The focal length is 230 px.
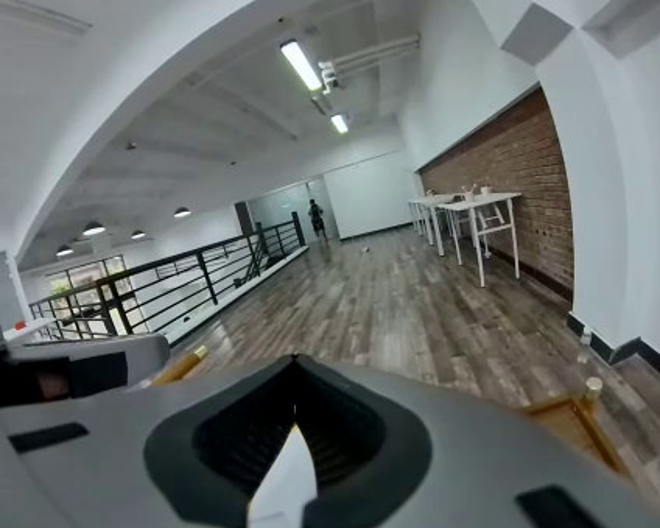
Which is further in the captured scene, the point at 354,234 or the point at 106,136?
the point at 354,234

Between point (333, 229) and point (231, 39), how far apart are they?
173.08 inches

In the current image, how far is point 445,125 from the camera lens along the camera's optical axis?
8.465 feet

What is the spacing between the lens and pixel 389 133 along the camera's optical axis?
16.135ft

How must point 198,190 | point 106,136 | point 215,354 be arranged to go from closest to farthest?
point 106,136, point 215,354, point 198,190

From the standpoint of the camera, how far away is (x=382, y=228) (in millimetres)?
5316

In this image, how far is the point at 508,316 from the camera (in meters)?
1.478

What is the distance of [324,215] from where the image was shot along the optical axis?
516.4cm

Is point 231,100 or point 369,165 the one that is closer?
point 231,100

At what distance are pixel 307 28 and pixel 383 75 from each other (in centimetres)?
206.0

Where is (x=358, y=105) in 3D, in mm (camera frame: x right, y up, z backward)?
(665, 3189, -4198)

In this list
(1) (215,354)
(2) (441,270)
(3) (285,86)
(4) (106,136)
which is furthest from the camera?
(3) (285,86)

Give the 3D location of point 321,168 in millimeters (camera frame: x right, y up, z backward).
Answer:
(-159, 2105, -4986)

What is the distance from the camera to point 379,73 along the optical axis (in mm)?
3212

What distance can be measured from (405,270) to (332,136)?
3.588 metres

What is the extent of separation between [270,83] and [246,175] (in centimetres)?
233.3

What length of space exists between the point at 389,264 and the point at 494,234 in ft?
4.796

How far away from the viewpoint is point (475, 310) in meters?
1.694

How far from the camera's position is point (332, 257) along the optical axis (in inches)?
198.15

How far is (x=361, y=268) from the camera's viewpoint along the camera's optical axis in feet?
11.936

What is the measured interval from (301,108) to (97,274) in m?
5.329

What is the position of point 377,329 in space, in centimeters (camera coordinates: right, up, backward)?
(38.3, -52.3, -188.3)
